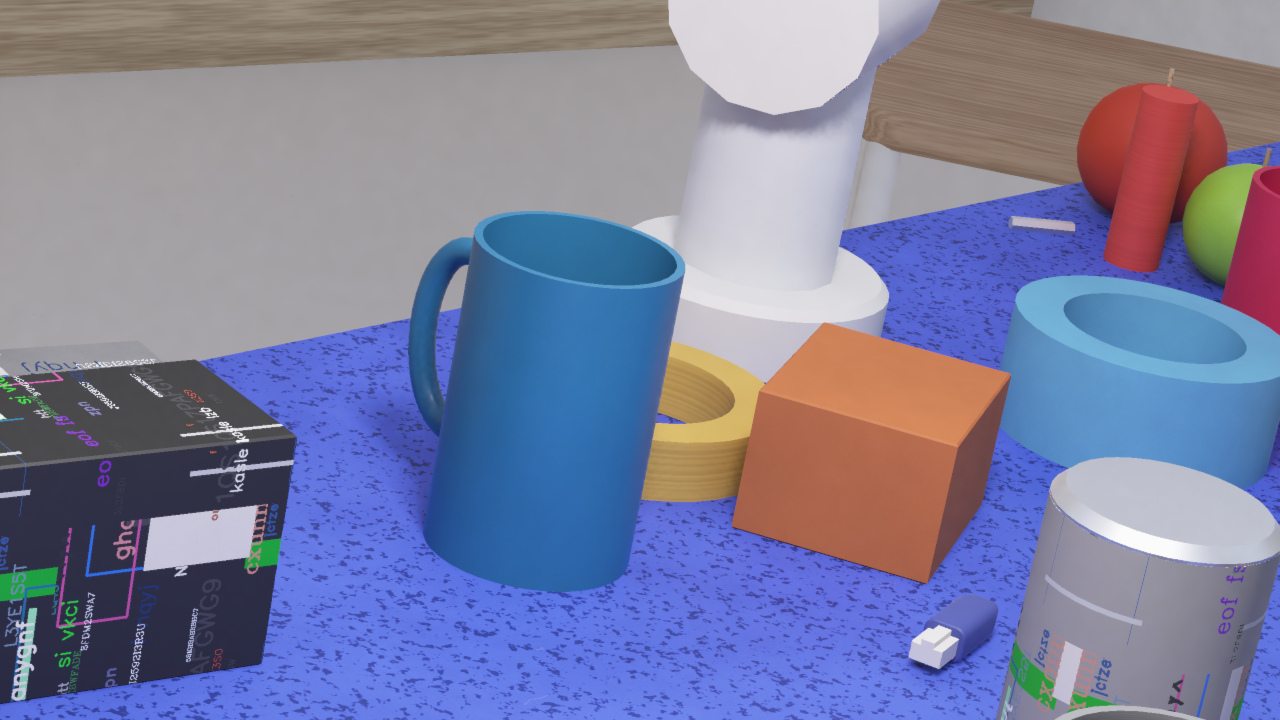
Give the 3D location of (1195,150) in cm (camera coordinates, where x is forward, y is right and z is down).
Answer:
(174.2, 26.7, -10.1)

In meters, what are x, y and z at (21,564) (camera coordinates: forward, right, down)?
(1.084, -0.185, 0.061)

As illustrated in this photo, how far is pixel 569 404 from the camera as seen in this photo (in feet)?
4.014

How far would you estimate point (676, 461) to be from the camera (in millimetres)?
1337

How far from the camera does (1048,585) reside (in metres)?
1.120

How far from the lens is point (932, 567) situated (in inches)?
51.71

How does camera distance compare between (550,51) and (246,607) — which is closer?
(246,607)

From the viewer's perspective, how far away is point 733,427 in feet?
4.456

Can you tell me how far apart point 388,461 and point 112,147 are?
265.7cm

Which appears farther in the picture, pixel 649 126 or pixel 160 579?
pixel 649 126

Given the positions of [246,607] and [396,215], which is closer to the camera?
[246,607]

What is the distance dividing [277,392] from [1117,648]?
39.7cm

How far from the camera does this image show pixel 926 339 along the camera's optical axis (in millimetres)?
1563

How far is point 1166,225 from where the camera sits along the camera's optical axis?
1.704 metres

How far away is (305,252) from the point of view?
3.728 m

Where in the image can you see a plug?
[955, 631]

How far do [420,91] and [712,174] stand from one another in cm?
287.9

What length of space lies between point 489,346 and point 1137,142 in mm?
551
